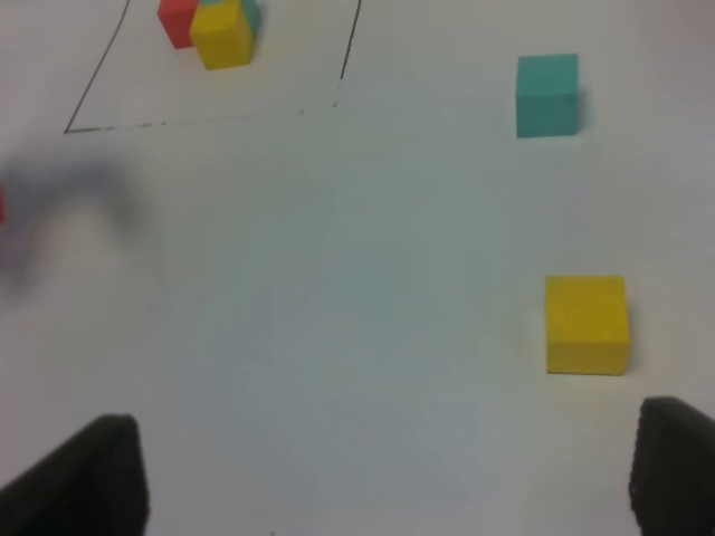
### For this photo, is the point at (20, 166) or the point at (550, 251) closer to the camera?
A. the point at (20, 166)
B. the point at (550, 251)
B. the point at (550, 251)

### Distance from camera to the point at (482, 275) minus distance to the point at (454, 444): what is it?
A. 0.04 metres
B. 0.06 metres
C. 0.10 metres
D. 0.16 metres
B. 0.06 metres

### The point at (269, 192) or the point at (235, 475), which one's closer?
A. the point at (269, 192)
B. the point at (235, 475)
B. the point at (235, 475)

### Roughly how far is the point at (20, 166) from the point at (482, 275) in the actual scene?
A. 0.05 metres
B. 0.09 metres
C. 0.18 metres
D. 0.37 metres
D. 0.37 metres

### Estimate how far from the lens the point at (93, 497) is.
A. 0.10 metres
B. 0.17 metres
A. 0.10 metres

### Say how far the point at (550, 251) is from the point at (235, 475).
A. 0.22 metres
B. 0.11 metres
A. 0.22 metres

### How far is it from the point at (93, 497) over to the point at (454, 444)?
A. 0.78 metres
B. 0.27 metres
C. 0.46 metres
B. 0.27 metres

